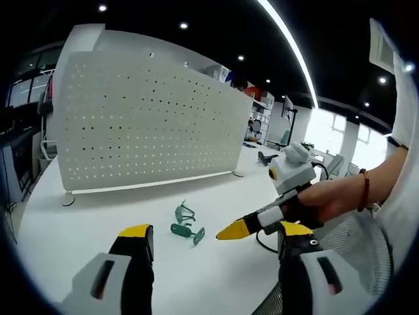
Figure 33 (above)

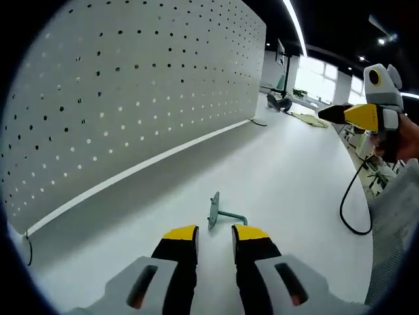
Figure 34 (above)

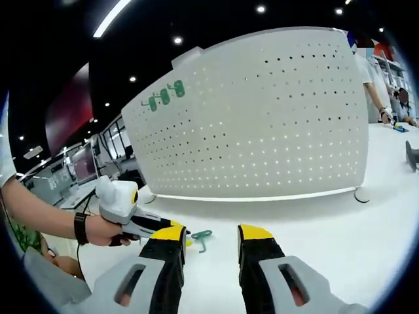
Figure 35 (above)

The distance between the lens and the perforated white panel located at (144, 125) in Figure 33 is 33.0 cm.
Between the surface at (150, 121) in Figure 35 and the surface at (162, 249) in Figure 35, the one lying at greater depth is the surface at (150, 121) in Figure 35.
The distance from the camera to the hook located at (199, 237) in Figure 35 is 26.1 cm.
